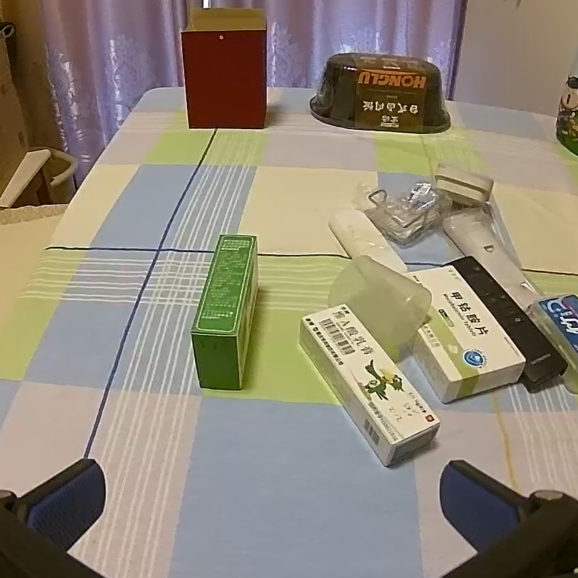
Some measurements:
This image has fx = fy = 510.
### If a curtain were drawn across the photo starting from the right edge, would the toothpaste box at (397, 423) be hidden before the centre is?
Yes.

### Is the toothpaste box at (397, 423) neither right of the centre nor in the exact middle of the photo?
No.

